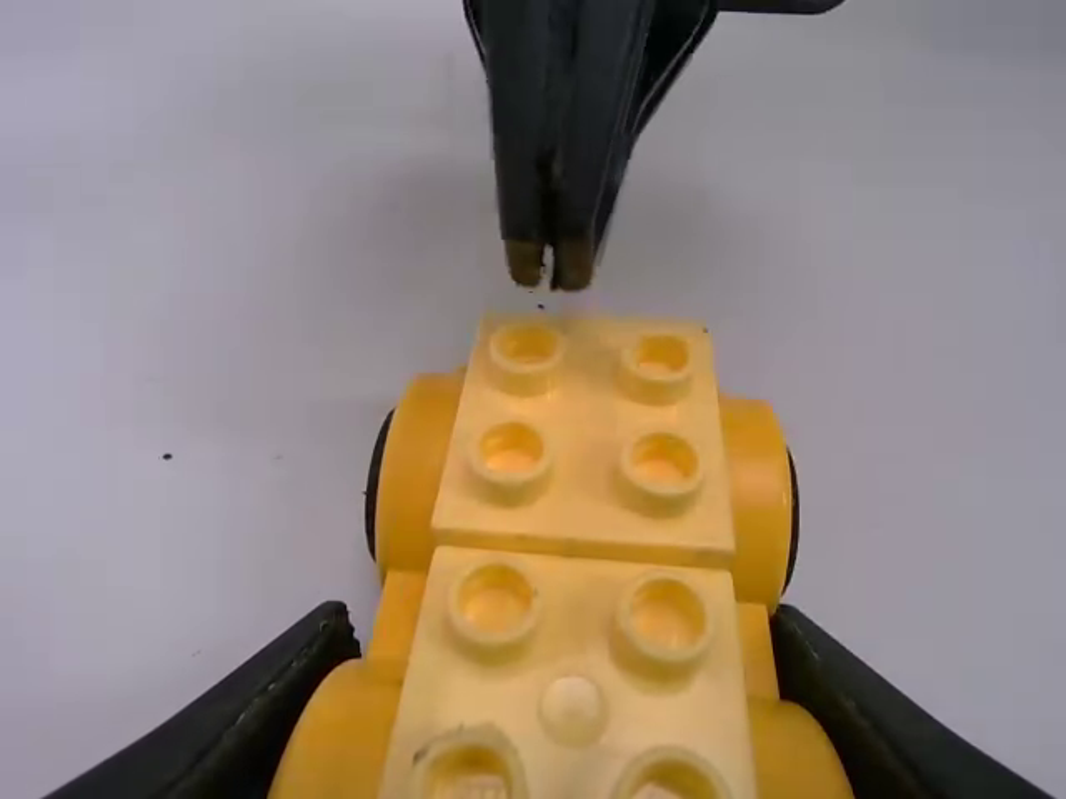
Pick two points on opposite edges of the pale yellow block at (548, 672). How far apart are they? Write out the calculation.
Real size ~ 3.1 cm
Edge pixels: (407, 672), (742, 672)
Size in the image = 742 - 407 = 335 px
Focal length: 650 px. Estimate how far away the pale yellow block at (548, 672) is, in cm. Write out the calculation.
Depth = focal length * real size / size in the image = 650 * 3.1 / 335 = 6.0 cm
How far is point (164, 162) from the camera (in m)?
0.195
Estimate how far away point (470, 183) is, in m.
0.190
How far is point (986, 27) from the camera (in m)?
0.282
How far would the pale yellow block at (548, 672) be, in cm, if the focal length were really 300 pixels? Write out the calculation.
Depth = focal length * real size / size in the image = 300 * 3.1 / 335 = 2.8 cm
